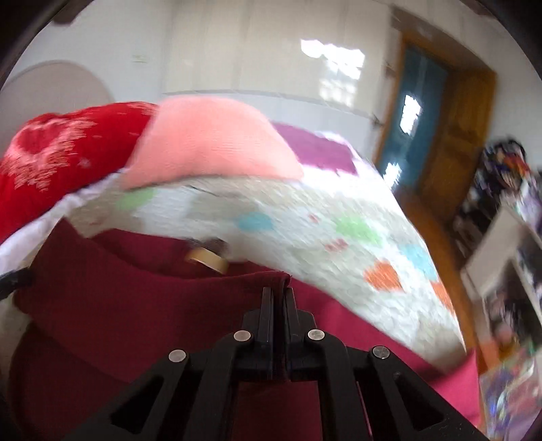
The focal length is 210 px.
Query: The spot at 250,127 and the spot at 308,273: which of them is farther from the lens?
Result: The spot at 250,127 is more distant.
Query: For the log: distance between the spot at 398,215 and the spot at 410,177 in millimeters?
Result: ~3000 millimetres
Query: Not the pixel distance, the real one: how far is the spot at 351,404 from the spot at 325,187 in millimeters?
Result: Just about 486 millimetres.
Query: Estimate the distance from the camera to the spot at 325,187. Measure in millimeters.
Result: The spot at 325,187 sits about 483 millimetres away.
